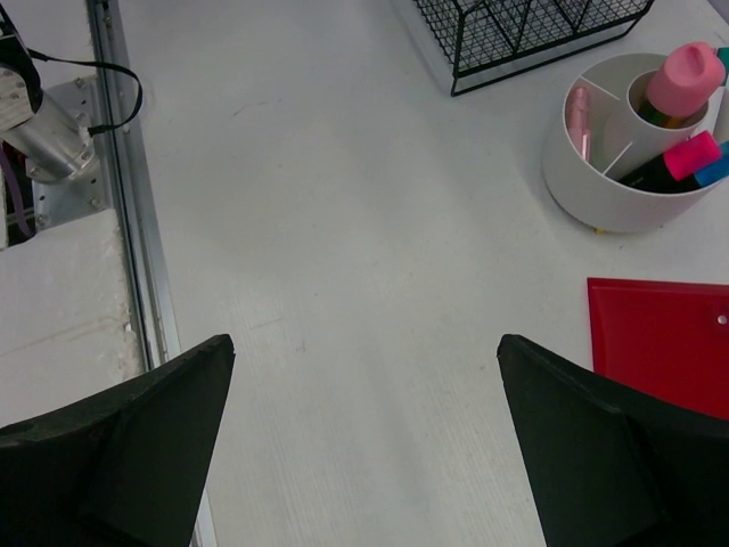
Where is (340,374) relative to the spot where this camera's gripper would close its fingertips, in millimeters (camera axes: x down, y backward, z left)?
(67, -267, 26)

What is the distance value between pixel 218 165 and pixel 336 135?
139mm

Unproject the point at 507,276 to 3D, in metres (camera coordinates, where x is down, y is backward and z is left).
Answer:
(0.000, -0.435, -0.133)

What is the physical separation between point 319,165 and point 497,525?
38.6cm

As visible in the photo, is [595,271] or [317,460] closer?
[317,460]

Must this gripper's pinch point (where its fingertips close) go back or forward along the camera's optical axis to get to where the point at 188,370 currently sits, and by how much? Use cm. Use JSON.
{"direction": "back", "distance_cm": 3.5}

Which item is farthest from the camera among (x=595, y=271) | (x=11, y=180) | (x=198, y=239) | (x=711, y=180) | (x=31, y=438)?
(x=11, y=180)

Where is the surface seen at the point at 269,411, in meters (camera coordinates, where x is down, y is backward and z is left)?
(0.124, -0.409, 0.092)

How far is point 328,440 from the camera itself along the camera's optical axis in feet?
1.30

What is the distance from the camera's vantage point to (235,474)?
0.39m

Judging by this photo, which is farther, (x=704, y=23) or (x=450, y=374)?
(x=704, y=23)

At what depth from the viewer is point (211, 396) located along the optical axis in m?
0.13

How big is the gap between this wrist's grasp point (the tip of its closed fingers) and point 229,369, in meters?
0.04

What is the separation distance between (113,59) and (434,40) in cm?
41.4

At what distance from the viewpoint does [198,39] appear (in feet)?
1.89

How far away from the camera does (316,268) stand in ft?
1.49

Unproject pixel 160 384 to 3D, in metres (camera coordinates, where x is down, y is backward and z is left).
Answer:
(0.024, -0.100, 0.047)

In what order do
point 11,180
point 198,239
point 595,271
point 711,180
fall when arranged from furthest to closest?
1. point 11,180
2. point 198,239
3. point 595,271
4. point 711,180

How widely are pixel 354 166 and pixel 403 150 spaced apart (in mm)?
57

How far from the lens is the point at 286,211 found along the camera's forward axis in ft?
1.57

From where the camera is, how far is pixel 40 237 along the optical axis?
1.596ft

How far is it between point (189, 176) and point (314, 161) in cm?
14.4

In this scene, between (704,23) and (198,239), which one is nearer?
(198,239)

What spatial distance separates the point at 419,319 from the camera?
42.7 centimetres

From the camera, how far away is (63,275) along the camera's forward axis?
46.9cm

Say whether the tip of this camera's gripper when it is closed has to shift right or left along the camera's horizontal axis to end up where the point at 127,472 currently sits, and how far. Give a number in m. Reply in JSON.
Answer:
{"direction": "left", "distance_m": 0.044}

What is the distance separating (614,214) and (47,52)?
27.72 inches
